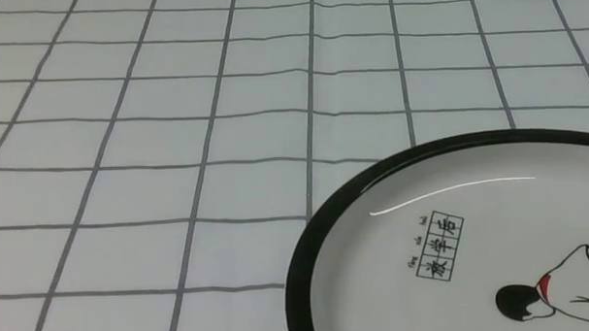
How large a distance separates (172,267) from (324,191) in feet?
0.241

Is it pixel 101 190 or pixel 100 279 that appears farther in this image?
pixel 101 190

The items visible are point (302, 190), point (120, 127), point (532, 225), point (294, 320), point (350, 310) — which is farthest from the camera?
point (120, 127)

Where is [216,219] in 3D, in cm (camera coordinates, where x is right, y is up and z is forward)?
(-3.2, -2.2, 36.1)

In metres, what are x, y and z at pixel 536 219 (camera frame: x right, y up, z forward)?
(0.094, -0.021, 0.338)

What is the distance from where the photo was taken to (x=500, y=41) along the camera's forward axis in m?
0.473

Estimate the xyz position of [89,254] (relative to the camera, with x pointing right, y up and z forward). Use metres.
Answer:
(-0.079, -0.035, 0.347)

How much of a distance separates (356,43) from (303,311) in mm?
227

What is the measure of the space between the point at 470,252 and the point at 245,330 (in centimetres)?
8.8

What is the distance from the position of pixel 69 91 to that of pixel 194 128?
2.98 inches

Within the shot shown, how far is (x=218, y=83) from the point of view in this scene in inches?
17.71

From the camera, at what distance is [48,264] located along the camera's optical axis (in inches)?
13.56

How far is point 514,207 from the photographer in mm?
343

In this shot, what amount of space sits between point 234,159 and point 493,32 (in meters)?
0.178

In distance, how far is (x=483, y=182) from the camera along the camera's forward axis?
0.354 meters

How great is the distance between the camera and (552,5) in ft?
1.657

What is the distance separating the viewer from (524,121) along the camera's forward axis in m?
0.409

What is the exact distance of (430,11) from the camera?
1.665 feet

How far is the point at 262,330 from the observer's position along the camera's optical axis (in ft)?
1.015

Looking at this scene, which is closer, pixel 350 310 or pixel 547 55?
pixel 350 310

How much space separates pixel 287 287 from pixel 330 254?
28 mm

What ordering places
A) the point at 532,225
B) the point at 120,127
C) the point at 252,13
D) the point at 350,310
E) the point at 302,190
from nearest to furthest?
the point at 350,310 < the point at 532,225 < the point at 302,190 < the point at 120,127 < the point at 252,13

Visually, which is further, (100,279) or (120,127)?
(120,127)
